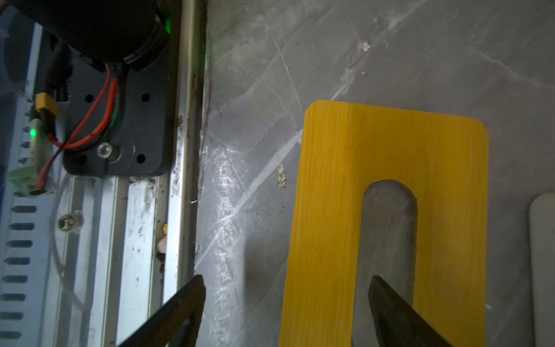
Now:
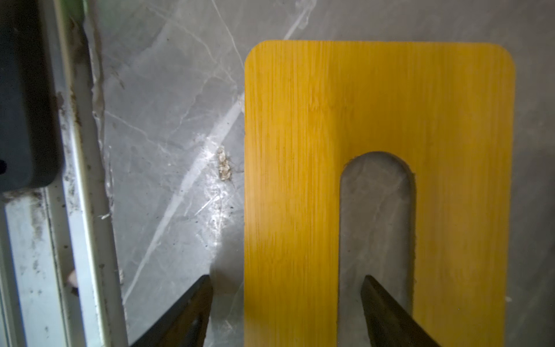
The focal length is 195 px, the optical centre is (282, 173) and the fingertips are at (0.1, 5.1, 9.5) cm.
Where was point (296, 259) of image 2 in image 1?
[327, 249]
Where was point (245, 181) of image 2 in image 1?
[297, 190]
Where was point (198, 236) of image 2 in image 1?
[257, 225]
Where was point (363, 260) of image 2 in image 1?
[376, 259]
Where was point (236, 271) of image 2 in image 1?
[281, 254]
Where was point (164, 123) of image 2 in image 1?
[244, 143]
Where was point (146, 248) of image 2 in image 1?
[218, 229]
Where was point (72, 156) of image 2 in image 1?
[180, 157]
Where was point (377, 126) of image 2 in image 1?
[391, 162]
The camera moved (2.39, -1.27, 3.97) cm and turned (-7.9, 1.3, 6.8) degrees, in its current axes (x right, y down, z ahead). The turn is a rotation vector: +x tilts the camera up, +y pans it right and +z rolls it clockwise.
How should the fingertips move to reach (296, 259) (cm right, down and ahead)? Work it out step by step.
In image 1: (327, 249)
Lens distortion: small
With the camera's turn undone = (327, 249) rotated by (7.9, -1.3, -6.8) degrees = (327, 214)
Parallax in y = 214 - 259 = -45 px
Pixels from centre = 214 - 173 = 41 px
Depth = (focal length · move down - pixels from centre · move ahead) / parallax = (195 · (-1.27) - 41 · 3.97) / (-45) = (-247.65 - 162.77) / (-45) = -410.42 / (-45) = 9.1 cm
Right of the camera ≈ 0.6 cm
Down from the camera ≈ 3.7 cm
From the fingertips = (right, down, depth) - fingertips = (0.6, 3.7, 9.1) - (0.1, 5.1, 9.5) = (0.5, -1.4, -0.4) cm
Between the fingers? maybe
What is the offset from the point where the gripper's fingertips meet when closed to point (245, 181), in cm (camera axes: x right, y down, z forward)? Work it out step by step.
In image 1: (297, 190)
Lens distortion: small
With the camera's turn undone = (297, 190) rotated by (7.9, -1.3, -6.8) degrees = (293, 161)
Parallax in x = 293 - 245 = 48 px
Pixels from centre = 293 - 282 = 11 px
Depth = (focal length · move right - pixels from centre · move ahead) / parallax = (195 · 2.39 - 11 · 3.97) / 48 = (466.05 - 43.67) / 48 = 422.38 / 48 = 8.8 cm
Right of the camera = (x - centre x) · depth / focal length = (245 - 282) · 8.8 / 195 = -1.7 cm
Down from the camera = (y - centre y) · depth / focal length = (181 - 173) · 8.8 / 195 = 0.4 cm
From the fingertips = (right, down, depth) - fingertips = (-1.7, 0.4, 8.8) - (0.1, 5.1, 9.5) = (-1.8, -4.7, -0.7) cm
Between the fingers? no
